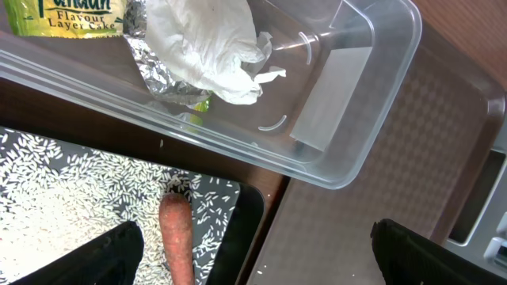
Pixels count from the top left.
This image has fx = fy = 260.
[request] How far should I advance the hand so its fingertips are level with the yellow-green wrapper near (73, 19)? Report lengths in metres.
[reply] 0.119 metres
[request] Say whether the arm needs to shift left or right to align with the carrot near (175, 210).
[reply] Left
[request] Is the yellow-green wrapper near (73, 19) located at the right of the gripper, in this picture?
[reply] Nope
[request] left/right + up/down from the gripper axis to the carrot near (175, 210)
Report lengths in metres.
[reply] Left: 0.065 metres; down: 0.071 metres
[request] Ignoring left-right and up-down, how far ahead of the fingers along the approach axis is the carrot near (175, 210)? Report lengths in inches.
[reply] 3.7 inches
